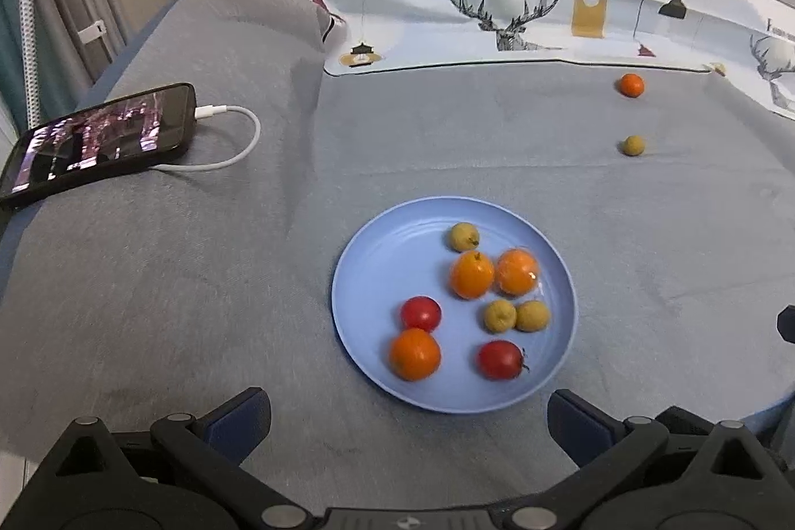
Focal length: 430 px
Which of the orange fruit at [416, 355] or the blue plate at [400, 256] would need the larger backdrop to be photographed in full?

the blue plate

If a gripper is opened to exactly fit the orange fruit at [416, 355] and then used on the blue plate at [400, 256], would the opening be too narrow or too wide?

too narrow

